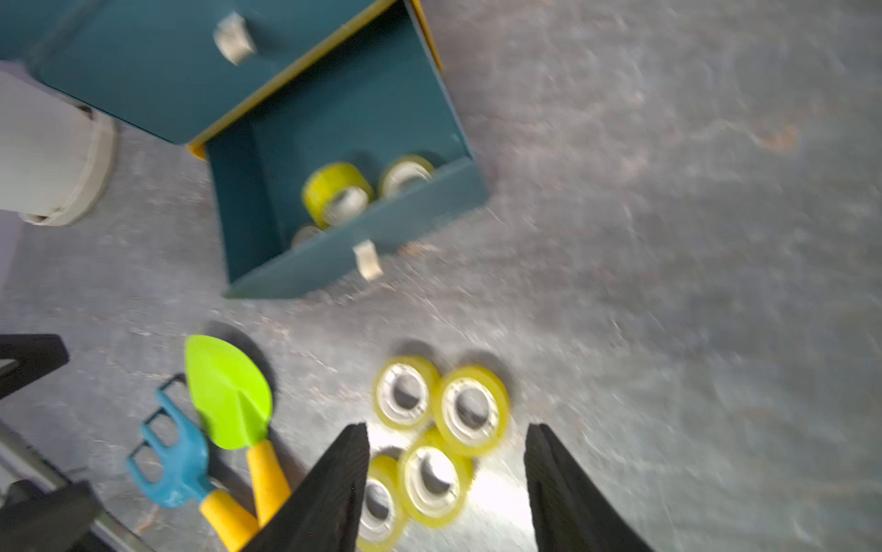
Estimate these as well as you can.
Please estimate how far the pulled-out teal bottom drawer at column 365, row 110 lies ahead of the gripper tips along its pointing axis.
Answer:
About 23.2 centimetres.
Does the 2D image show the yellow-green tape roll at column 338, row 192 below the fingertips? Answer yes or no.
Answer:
No.
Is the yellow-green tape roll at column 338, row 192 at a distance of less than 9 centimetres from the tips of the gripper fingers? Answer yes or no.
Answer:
No
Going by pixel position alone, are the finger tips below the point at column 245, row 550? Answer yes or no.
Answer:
No.
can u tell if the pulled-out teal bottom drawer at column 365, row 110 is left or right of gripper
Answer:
Looks like left.
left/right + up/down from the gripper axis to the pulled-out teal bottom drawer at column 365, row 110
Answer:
Move the gripper 6.9 centimetres to the left and 8.3 centimetres up.
